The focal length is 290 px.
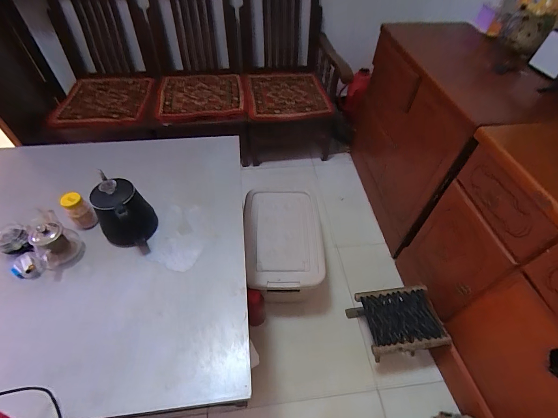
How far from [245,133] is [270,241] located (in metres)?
0.69

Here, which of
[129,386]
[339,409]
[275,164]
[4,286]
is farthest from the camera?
[275,164]

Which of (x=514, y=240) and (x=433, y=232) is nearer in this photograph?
(x=514, y=240)

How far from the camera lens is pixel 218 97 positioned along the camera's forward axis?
1.50m

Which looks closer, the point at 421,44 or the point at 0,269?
the point at 0,269

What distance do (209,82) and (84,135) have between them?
2.220ft

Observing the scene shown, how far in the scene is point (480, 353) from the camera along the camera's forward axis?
1053mm

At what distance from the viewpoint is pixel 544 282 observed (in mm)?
657

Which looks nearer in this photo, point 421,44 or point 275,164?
point 421,44

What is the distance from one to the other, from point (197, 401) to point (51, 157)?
958 mm

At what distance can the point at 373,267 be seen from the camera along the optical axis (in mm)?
1253

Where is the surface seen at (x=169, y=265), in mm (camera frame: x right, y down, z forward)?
(-287, 149, 755)

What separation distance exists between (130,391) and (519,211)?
95.4 cm

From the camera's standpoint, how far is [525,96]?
3.570 ft

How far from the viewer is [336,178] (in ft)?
5.25

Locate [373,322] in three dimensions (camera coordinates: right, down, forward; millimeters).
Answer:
(330, 396, 997)

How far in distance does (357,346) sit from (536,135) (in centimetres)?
87.6

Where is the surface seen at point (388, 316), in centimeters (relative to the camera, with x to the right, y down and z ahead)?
(38.2, 37.6, 100.3)

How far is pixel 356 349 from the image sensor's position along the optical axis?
3.575 feet

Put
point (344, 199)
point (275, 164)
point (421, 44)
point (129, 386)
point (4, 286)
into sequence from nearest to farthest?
point (129, 386)
point (4, 286)
point (421, 44)
point (344, 199)
point (275, 164)

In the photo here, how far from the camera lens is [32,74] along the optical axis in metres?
1.67

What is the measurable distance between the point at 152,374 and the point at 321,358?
66.3cm

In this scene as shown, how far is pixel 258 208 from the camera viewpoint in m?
1.15
